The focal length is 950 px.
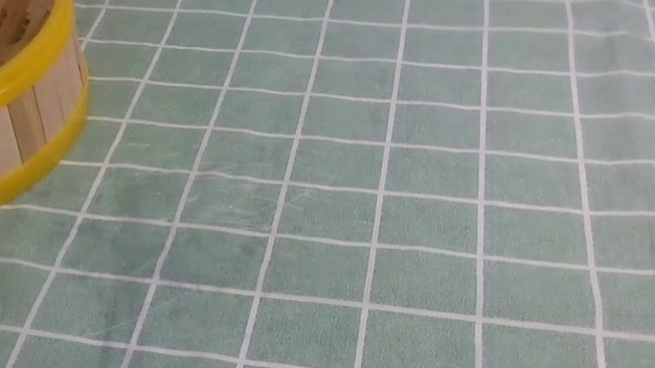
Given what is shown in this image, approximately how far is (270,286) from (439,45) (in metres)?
0.229

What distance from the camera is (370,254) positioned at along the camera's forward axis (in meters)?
0.442

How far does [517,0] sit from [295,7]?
5.48 inches

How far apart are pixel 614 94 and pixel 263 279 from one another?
23.9 cm

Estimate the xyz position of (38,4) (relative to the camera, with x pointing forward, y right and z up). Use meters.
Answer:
(0.544, -0.168, 0.105)

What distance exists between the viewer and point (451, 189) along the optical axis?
481mm

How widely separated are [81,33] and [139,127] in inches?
4.45

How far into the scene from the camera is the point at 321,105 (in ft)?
1.762

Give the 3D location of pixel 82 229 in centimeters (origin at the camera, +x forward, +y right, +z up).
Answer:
(44.8, -11.8, -2.2)

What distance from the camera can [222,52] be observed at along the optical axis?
57.9cm

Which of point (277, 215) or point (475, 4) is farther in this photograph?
point (475, 4)

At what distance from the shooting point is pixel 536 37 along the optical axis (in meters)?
0.597

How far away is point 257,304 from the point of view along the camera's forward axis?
0.414m

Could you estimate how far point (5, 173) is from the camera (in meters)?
0.454

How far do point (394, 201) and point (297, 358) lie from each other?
0.113 metres

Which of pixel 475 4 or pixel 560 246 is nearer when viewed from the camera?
pixel 560 246

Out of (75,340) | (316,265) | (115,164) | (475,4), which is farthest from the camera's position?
(475,4)

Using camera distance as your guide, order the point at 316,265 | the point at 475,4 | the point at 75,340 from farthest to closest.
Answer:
the point at 475,4 → the point at 316,265 → the point at 75,340

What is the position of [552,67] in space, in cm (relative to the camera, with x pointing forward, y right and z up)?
(57.0, 12.7, 6.6)

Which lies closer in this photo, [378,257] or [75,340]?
[75,340]

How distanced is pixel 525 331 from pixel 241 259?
0.127m

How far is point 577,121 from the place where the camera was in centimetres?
52.8

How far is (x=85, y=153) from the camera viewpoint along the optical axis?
19.58 inches
